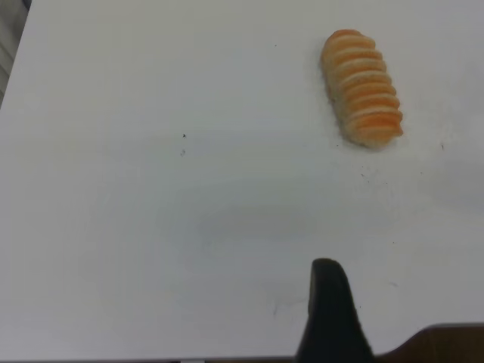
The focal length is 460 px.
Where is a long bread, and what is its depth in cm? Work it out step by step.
Position in the image: (362, 88)
Opposite edges: (330, 99), (390, 77)
Span in pixels = sqrt((390 - 330)**2 + (99 - 77)**2) = 64 px
Physical span ~ 6.6 cm
Distance from the camera = focal length * physical span / span in pixels = 460 * 6.6 / 64 = 47.4 cm
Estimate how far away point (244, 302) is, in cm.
41.9
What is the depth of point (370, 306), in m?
0.41
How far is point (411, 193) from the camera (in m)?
0.47
